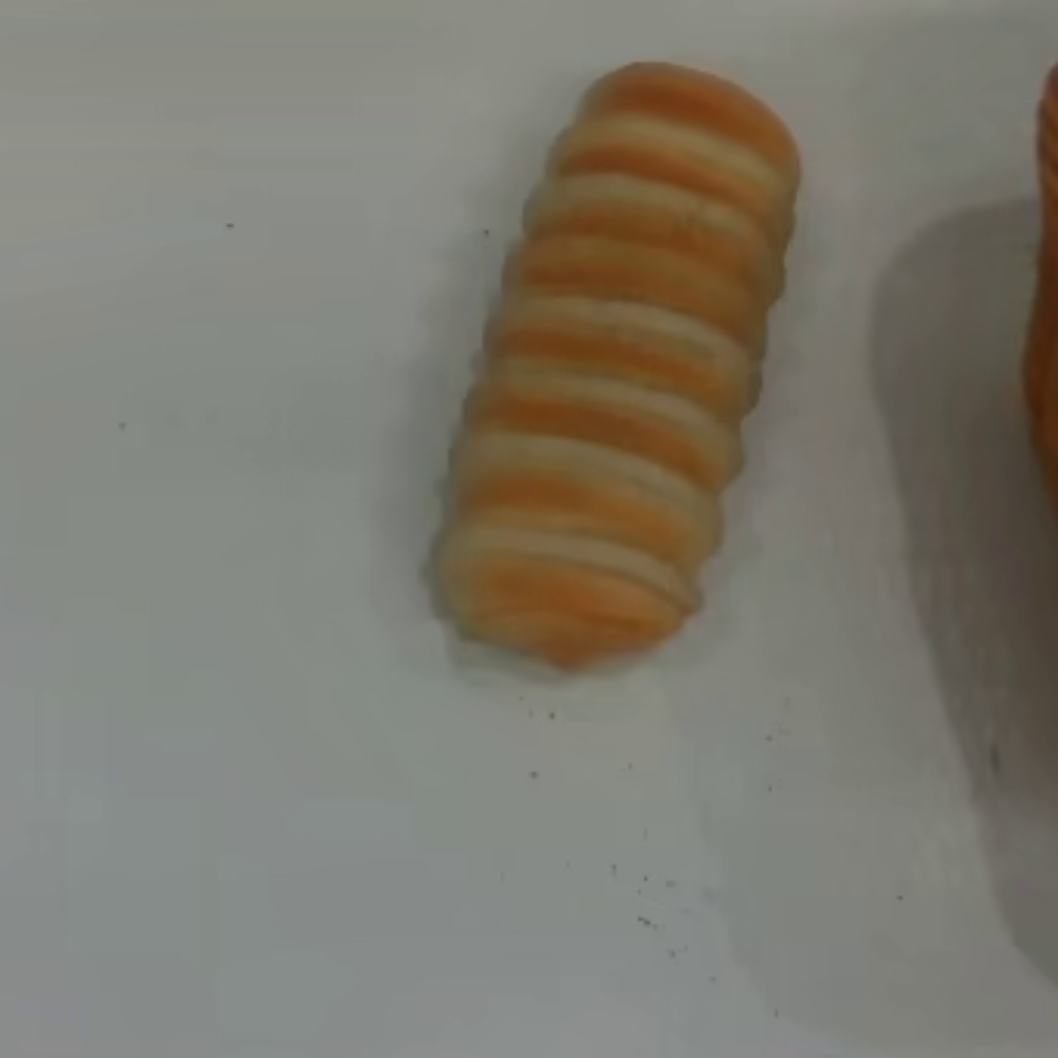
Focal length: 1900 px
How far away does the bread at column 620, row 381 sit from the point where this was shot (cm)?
Estimated at 42.3 centimeters.
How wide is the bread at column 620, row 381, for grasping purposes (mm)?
Maybe 63 millimeters.
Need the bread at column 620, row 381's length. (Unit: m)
Best guess, 0.143 meters.
